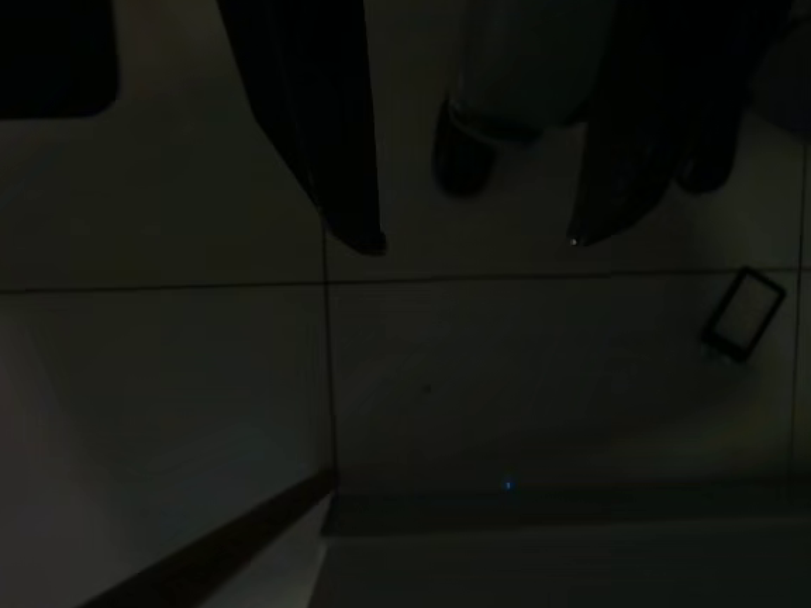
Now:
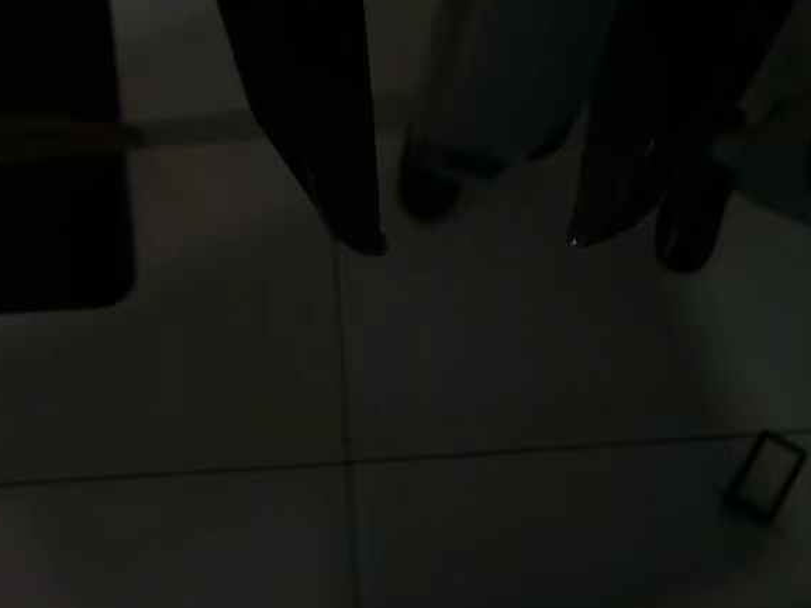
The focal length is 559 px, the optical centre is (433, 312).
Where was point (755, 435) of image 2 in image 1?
[735, 271]
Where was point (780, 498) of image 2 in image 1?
[757, 336]
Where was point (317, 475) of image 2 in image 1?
[295, 292]
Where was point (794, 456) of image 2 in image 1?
[773, 294]
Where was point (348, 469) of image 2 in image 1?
[326, 287]
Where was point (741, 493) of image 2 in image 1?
[718, 329]
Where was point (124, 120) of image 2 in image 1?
out of view
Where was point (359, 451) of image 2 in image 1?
[338, 269]
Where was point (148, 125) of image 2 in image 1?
out of view
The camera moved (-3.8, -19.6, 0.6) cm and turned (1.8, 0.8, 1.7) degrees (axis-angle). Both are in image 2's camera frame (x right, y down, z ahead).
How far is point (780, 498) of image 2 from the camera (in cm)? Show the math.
Match in image 1: (757, 336)
Lens distortion: small
Without the rotation = (757, 336) rotated by (-1.8, -0.8, -1.7) degrees = (748, 344)
Disparity in y = 344 − 498 = -154 px
Pixels from centre = 344 − 312 = 32 px
Depth = (focal length × move down − pixels from centre × move ahead) / disparity = (559 × (-19.6) − 32 × 0.6) / (-154) = (-10956.4 − 19.2) / (-154) = -10975.6 / (-154) = 71.3 cm
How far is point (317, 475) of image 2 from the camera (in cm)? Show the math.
Match in image 1: (295, 292)
Lens distortion: small
Without the rotation = (295, 292) rotated by (-1.8, -0.8, -1.7) degrees = (286, 314)
Disparity in y = 314 − 475 = -161 px
Pixels from centre = 314 − 312 = 2 px
Depth = (focal length × move down − pixels from centre × move ahead) / disparity = (559 × (-19.6) − 2 × 0.6) / (-161) = (-10956.4 − 1.2) / (-161) = -10957.6 / (-161) = 68.1 cm
